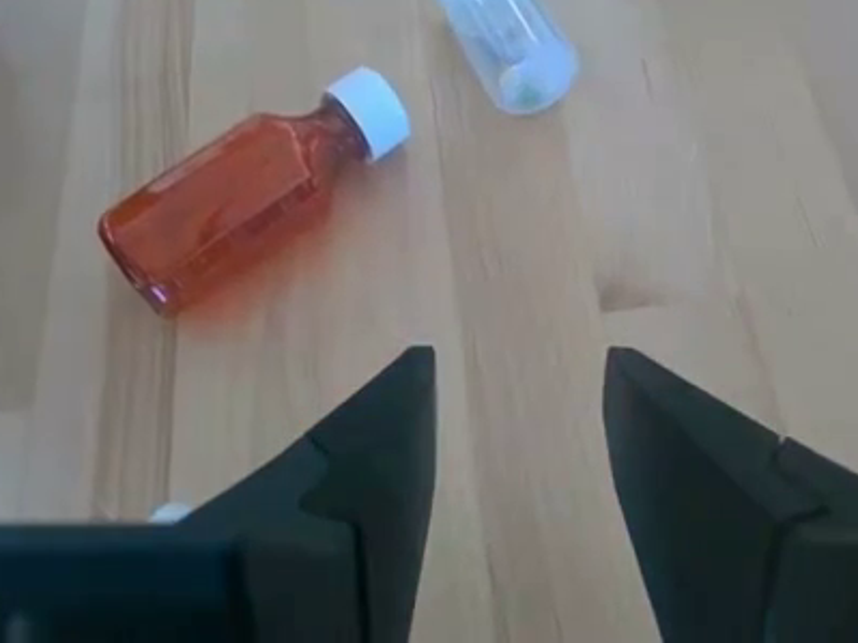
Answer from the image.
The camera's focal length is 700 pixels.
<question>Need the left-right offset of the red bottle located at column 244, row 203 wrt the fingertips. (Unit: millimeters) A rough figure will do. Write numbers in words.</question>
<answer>Left eighty millimetres</answer>
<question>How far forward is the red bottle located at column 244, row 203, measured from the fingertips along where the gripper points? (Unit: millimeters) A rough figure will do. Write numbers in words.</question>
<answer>One hundred fifteen millimetres</answer>
